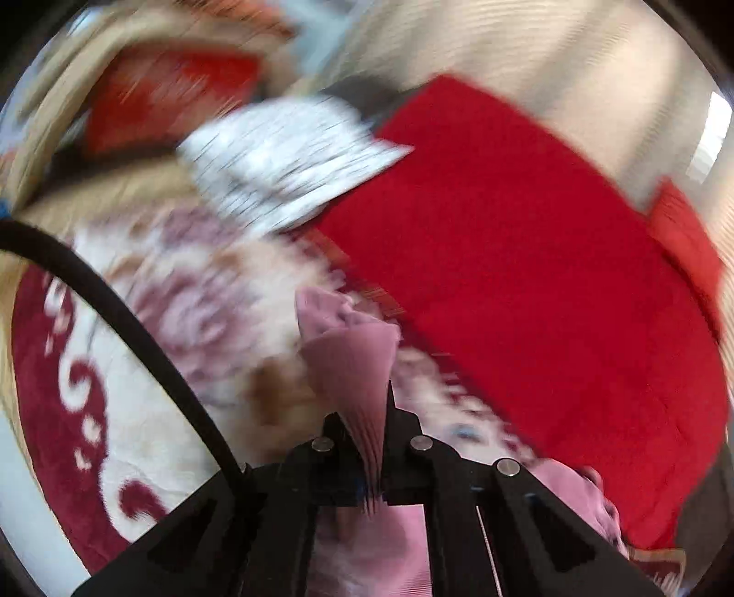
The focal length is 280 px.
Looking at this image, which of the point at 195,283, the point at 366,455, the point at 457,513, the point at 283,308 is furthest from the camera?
the point at 283,308

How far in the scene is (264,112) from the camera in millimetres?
369

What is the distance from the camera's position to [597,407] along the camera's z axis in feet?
1.177

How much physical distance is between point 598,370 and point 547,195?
34.0cm

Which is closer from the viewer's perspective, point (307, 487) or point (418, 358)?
point (307, 487)

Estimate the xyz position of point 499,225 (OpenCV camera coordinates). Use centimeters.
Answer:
(23.4, -15.9, 43.5)

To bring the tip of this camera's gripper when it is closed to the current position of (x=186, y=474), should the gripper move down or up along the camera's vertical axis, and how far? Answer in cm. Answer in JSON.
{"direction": "down", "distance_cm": 7.3}

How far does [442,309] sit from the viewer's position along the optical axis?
0.423 metres

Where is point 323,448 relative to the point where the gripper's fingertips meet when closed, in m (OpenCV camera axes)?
(-0.013, 0.006, -0.052)

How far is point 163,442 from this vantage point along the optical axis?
146 mm

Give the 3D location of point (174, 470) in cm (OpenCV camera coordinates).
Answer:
(-13.0, 10.5, 13.8)

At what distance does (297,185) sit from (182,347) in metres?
0.282

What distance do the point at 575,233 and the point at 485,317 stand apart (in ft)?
0.850

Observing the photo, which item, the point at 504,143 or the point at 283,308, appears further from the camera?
the point at 504,143

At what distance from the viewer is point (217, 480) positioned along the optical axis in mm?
59

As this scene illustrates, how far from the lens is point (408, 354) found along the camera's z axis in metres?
0.354

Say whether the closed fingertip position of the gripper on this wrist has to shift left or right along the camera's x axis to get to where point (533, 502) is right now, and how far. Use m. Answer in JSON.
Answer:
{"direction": "right", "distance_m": 0.043}

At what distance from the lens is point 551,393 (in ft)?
1.244

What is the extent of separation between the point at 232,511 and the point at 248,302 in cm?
25.7

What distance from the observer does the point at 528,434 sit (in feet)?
1.158

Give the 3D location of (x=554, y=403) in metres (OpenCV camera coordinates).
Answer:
(0.313, 0.145, 0.376)

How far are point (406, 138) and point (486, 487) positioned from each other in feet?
1.969

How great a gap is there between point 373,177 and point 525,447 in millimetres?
514

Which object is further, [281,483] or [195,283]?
[195,283]

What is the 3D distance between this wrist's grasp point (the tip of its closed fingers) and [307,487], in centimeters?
7.2

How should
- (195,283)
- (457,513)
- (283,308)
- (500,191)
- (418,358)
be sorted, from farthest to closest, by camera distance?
(500,191)
(418,358)
(283,308)
(195,283)
(457,513)

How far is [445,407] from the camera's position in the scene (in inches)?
12.29
